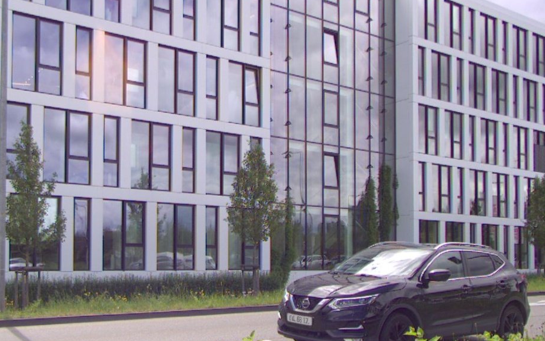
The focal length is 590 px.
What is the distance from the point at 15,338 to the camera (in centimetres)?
829

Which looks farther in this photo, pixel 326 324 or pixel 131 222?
pixel 131 222

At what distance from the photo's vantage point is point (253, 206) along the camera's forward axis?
23974 mm

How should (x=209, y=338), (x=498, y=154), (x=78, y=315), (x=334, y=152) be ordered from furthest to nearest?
(x=498, y=154) > (x=334, y=152) > (x=78, y=315) > (x=209, y=338)

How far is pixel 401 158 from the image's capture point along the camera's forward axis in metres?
39.2

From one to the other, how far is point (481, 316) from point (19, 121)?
1502cm

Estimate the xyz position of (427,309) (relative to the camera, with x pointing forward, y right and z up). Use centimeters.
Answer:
(843, 209, -186)

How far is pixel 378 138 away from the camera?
40723 mm

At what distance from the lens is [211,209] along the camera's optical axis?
2878 cm

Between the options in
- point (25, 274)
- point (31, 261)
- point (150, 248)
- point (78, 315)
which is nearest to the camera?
point (78, 315)

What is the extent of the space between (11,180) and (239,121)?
14.1 m

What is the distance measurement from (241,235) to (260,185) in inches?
83.8

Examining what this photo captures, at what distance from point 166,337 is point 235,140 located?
2161cm

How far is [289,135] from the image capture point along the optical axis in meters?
33.6

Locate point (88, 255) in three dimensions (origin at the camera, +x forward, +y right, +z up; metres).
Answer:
(23.72, -7.74, -3.38)

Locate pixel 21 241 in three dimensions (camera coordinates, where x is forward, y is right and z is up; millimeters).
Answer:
(17822, -8096, -2155)

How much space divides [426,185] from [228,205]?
768 inches

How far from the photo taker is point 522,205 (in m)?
38.0

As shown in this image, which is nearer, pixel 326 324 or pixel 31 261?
pixel 326 324

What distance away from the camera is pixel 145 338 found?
872 centimetres

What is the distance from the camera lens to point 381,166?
127 ft

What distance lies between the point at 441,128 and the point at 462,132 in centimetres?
243

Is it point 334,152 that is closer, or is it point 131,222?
point 131,222
